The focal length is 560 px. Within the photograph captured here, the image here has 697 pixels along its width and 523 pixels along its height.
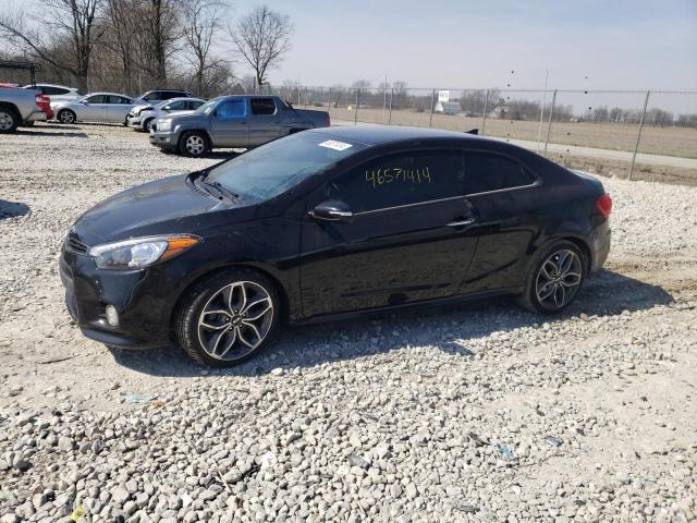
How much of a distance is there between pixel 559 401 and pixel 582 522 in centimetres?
114

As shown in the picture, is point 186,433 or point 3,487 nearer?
point 3,487

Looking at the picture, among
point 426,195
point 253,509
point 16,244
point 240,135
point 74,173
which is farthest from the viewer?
point 240,135

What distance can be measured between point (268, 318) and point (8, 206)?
19.8 ft

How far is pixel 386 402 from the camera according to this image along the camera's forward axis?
139 inches

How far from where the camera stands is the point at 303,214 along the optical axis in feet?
12.8

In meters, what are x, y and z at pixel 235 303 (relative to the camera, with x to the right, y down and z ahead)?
(-0.76, 0.28, 3.75)

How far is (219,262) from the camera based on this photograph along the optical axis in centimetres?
361

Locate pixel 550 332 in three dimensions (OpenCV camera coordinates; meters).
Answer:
(1.73, 0.61, 4.76)

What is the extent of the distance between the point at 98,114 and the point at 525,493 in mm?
24696

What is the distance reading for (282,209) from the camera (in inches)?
152

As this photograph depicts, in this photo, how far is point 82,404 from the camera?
3299 mm

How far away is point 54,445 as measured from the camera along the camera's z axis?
2.93m

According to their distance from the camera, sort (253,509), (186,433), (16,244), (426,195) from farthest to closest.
(16,244) > (426,195) > (186,433) > (253,509)

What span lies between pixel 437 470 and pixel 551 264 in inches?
105

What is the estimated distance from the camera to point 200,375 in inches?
146

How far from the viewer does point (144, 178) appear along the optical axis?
11.2 metres

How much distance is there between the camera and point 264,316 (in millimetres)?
3869

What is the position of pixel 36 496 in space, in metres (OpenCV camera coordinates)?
(-1.44, 1.08, 2.56)

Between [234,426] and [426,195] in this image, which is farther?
[426,195]

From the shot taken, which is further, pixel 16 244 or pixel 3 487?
pixel 16 244

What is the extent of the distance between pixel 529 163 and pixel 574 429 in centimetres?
244

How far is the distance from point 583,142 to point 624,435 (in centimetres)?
2344
